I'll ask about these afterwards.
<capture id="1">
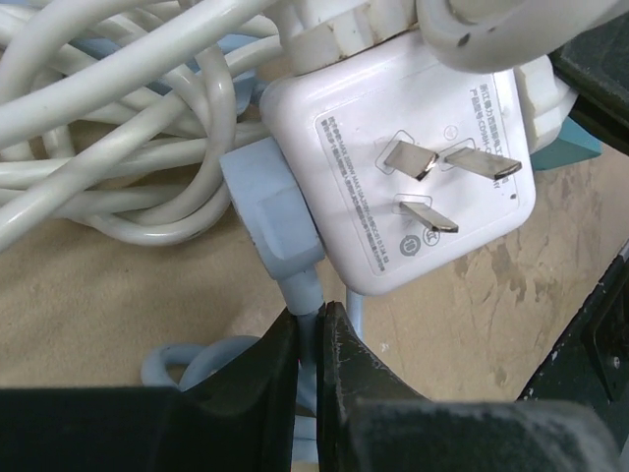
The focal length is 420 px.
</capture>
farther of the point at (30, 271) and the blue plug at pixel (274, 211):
The point at (30, 271).
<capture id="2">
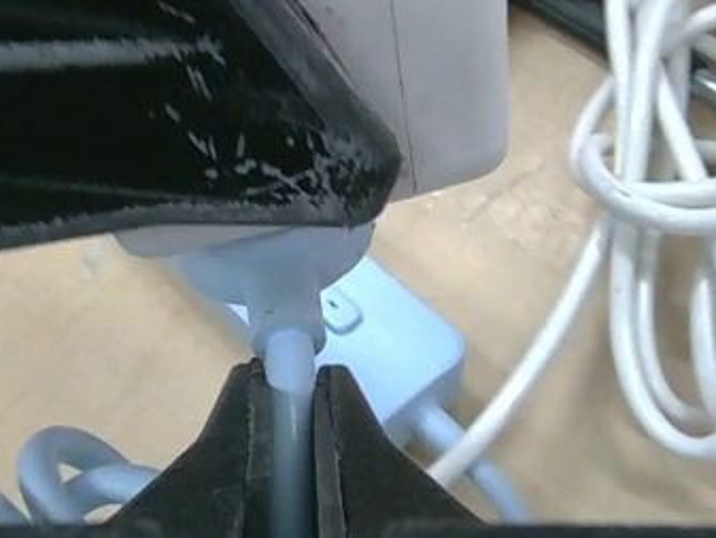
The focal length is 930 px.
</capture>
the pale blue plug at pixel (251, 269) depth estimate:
12.5 cm.
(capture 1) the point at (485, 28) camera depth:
7.0 cm.
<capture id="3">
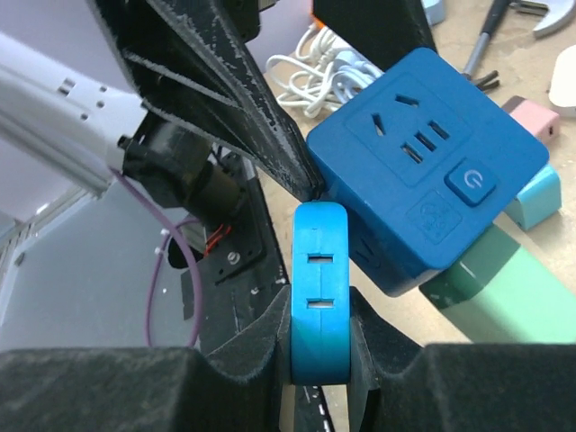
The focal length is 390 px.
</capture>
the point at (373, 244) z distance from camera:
12.5 cm.
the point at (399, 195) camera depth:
11.2 cm.
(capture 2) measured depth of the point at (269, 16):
9.1 cm.
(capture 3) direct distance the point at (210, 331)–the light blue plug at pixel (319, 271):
32.5 cm.
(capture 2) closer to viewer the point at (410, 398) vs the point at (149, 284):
The point at (410, 398).
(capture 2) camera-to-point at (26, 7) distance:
8.2 cm.
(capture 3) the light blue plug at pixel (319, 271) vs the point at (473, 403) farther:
The light blue plug at pixel (319, 271).
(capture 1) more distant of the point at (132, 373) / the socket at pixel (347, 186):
The point at (132, 373).
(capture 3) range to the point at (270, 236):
43.5 cm.
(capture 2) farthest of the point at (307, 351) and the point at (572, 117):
The point at (572, 117).
